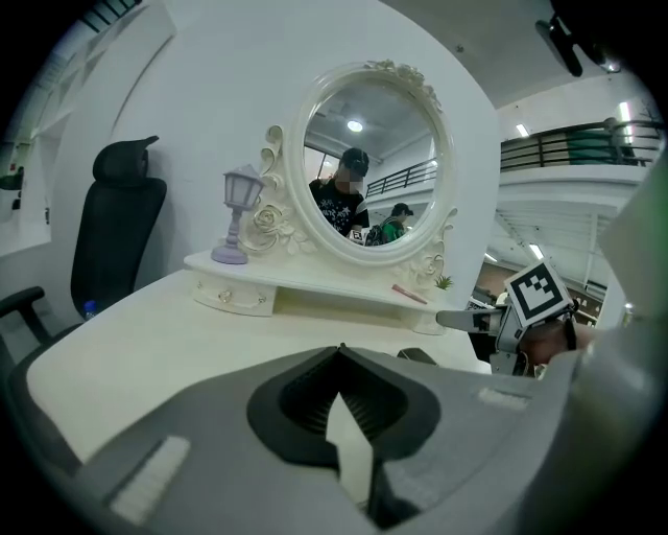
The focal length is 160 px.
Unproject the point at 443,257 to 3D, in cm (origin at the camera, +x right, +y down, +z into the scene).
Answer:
(37.8, -3.9, 48.7)

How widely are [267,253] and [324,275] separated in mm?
152

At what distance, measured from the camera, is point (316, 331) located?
30.4 centimetres

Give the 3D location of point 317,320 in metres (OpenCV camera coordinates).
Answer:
(-0.039, 0.117, 0.346)

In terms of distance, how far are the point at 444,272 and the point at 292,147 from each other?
2.006 feet

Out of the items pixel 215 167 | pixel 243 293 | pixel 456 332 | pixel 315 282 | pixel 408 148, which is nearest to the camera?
pixel 243 293

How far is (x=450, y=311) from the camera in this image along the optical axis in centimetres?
21.2

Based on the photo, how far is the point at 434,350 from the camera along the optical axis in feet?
1.093

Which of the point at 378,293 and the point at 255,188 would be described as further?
the point at 378,293

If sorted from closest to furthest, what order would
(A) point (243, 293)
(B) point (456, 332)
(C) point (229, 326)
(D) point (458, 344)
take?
(C) point (229, 326) → (A) point (243, 293) → (D) point (458, 344) → (B) point (456, 332)

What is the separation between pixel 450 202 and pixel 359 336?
512 millimetres

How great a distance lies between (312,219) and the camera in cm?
36.2

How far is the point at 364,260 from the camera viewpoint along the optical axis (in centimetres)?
42.0

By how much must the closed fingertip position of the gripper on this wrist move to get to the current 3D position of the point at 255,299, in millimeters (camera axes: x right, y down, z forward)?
(-157, 4, 164)

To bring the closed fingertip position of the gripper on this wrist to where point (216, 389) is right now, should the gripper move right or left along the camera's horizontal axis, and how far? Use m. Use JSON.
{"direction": "left", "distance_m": 0.058}

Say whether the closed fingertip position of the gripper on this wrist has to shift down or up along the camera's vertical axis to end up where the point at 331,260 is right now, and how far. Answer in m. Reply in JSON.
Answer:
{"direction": "up", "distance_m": 0.074}

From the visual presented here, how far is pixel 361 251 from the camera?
16.08 inches

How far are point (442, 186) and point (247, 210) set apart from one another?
58.5cm

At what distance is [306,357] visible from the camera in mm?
89

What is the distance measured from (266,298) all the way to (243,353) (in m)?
0.112

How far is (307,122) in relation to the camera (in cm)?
29.8

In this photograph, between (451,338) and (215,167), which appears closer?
(215,167)

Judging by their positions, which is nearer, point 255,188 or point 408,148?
point 255,188

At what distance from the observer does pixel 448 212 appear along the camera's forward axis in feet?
1.449

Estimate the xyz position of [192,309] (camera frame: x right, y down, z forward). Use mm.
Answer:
(-264, 76, 228)

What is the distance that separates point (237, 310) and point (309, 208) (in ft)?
0.881

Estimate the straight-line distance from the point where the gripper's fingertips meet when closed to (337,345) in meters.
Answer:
0.193
